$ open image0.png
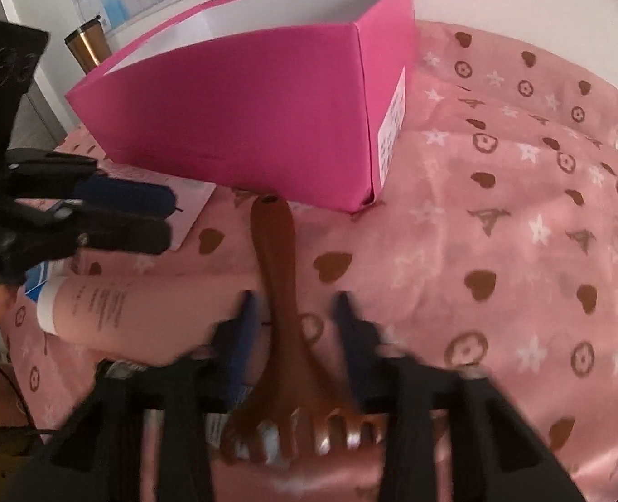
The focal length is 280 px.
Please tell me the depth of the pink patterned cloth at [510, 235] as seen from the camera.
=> I'd estimate 127mm.
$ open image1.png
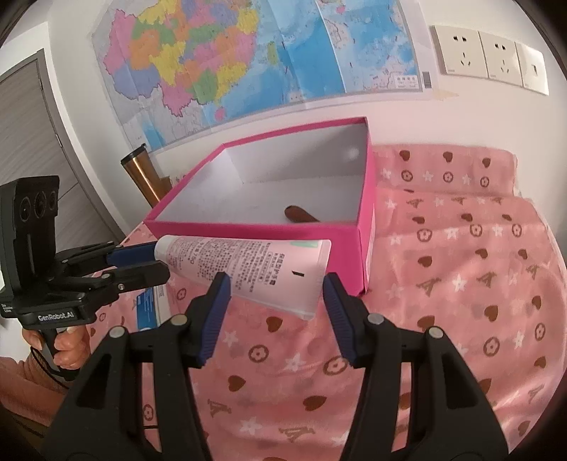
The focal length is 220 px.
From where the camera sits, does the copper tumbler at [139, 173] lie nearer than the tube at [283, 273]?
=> No
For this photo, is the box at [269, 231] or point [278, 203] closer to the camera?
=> The closer one is the box at [269, 231].
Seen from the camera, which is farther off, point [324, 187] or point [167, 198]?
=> Point [324, 187] is more distant.
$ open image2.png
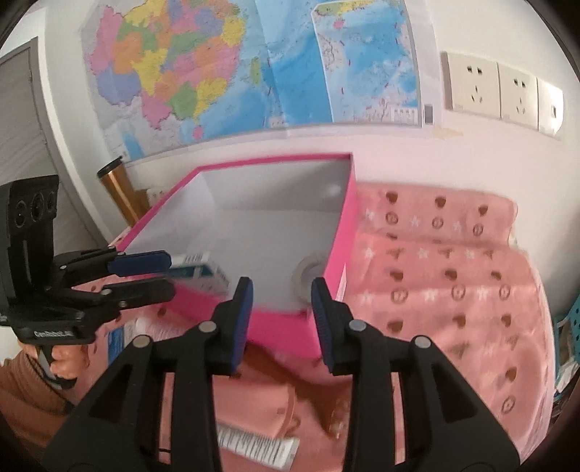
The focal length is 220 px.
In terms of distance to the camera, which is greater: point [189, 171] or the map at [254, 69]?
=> Looks like point [189, 171].
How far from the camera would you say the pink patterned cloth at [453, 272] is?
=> I'd estimate 220mm.
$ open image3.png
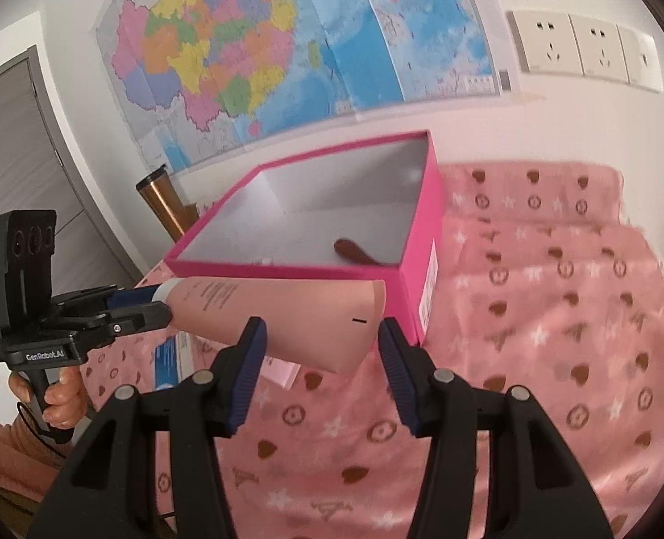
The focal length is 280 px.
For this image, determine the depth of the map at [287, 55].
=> 316mm from the camera.
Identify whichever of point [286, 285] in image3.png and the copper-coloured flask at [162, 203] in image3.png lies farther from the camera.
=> the copper-coloured flask at [162, 203] in image3.png
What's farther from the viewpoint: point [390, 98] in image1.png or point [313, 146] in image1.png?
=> Point [313, 146] in image1.png, I'd say.
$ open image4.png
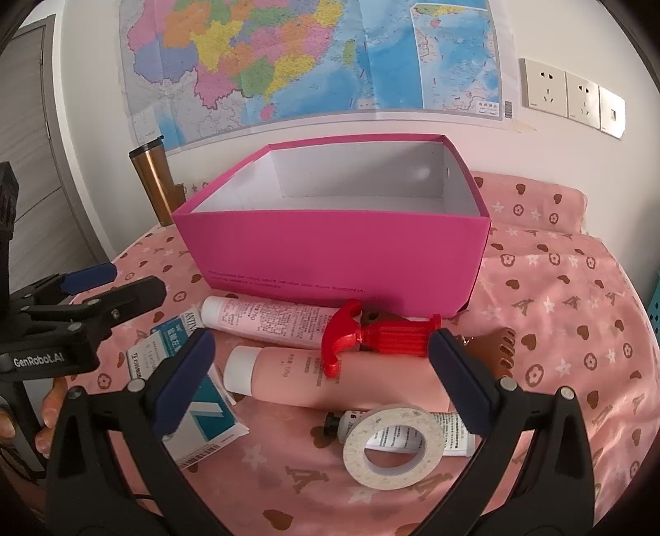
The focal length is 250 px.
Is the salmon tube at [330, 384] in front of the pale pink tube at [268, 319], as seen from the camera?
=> Yes
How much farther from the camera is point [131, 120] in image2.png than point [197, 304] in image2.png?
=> Close to 276mm.
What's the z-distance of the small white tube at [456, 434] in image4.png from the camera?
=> Somewhere near 118mm.
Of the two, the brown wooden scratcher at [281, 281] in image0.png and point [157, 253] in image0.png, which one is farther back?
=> The brown wooden scratcher at [281, 281] in image0.png, it's more distant.
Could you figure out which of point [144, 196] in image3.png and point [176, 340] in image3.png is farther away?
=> Farther: point [144, 196] in image3.png
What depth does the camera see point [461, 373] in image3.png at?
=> About 187mm.
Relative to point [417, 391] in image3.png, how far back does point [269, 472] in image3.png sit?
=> The gap is 96mm.
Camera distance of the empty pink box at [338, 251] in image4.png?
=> Roughly 193mm.
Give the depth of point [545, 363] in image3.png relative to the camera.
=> Roughly 159mm.
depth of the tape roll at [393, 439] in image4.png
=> Looks like 121mm.
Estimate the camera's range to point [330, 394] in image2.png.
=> Somewhere near 157mm.
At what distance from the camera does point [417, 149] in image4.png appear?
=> The depth is 331mm.
